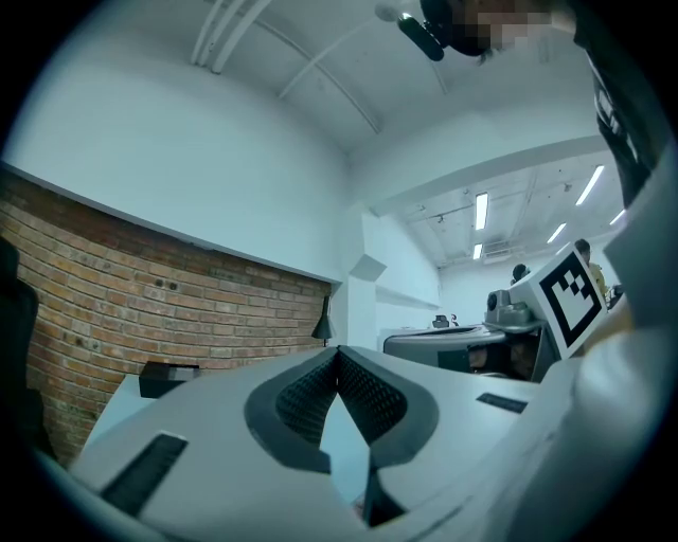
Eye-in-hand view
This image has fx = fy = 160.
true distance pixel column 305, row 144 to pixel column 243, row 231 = 42.2in
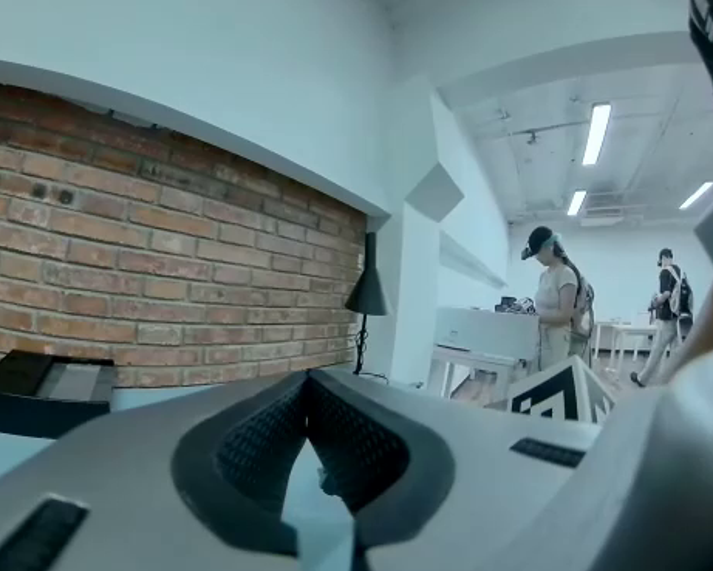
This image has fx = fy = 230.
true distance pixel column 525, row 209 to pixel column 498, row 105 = 136.9in
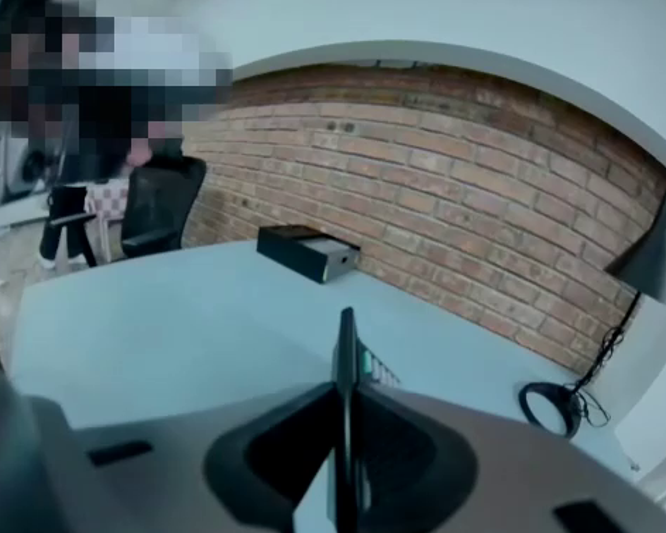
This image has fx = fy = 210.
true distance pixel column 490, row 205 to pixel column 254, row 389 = 24.5in
